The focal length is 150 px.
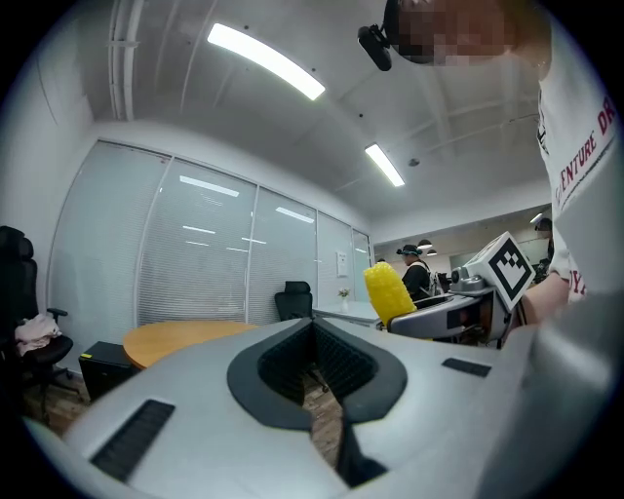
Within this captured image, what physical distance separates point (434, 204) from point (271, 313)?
3.878m

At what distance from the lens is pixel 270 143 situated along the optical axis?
80.17 inches

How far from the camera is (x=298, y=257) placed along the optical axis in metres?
2.018

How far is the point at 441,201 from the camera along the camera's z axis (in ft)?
8.609

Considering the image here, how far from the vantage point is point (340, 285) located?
252.8 cm

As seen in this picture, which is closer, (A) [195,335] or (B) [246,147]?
(A) [195,335]

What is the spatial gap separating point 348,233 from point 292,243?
149.4 centimetres

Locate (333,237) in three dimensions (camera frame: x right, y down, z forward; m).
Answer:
(0.393, -0.188, 2.638)

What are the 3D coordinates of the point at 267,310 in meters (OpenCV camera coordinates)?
(-0.509, 0.718, 1.567)

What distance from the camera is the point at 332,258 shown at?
2516mm

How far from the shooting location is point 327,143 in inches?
95.92

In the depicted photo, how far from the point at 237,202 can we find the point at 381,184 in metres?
3.251

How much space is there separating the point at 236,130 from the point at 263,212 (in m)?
1.355

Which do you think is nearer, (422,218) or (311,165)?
(311,165)

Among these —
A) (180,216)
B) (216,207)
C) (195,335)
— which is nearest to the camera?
(195,335)

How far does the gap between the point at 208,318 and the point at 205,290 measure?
26.7cm

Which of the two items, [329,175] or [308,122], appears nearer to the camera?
[308,122]

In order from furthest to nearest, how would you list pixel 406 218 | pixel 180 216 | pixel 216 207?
pixel 406 218, pixel 216 207, pixel 180 216

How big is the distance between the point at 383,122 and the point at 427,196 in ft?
6.581

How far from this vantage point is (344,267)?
2.702m

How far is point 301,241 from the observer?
2.112 metres

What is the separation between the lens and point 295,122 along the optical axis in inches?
79.96

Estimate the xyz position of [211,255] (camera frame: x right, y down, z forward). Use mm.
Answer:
(-1002, 81, 1292)
